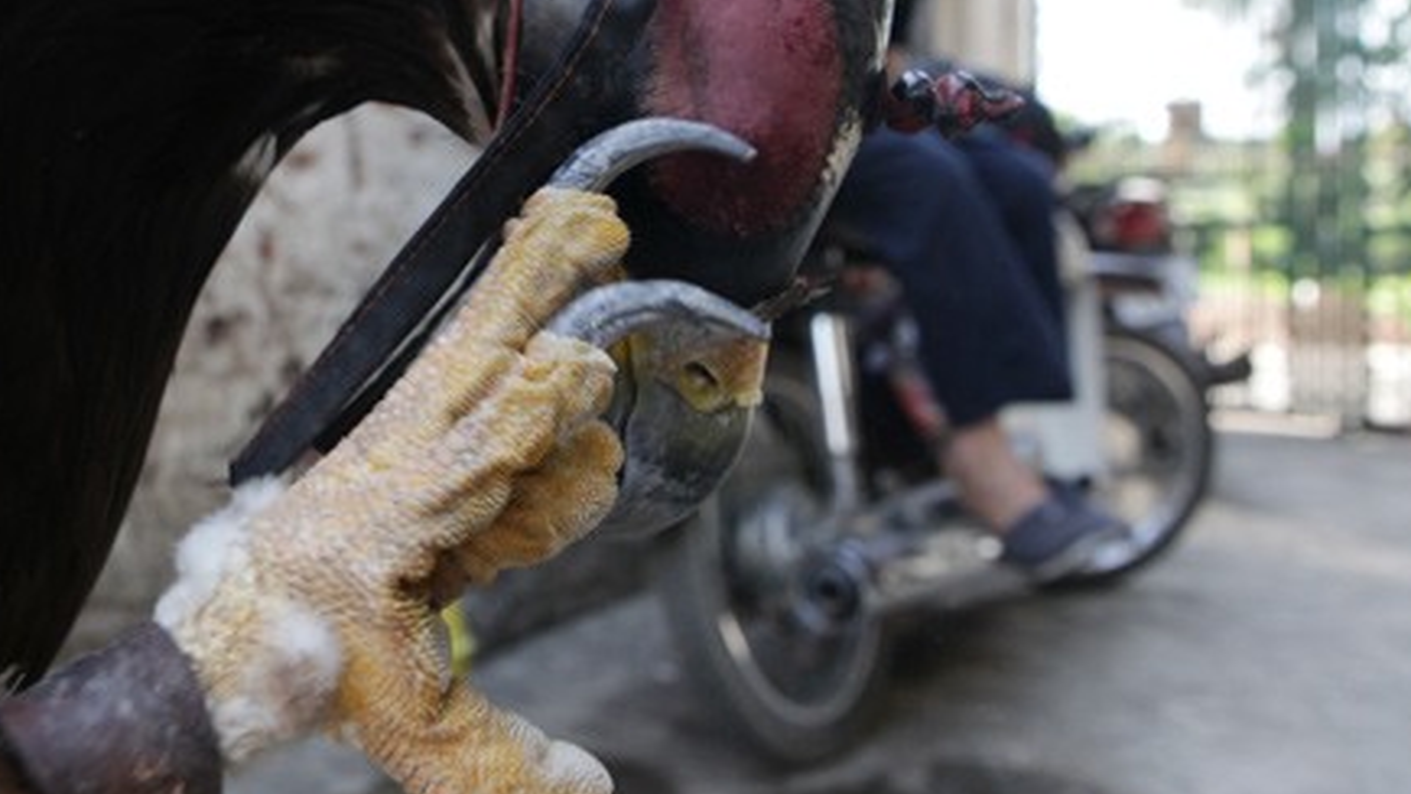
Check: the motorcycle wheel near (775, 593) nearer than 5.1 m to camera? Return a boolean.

true

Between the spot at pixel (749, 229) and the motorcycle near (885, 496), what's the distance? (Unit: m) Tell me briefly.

That's roughly 2.48 m.

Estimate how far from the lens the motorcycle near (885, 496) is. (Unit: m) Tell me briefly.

I'd estimate 3.94 m.

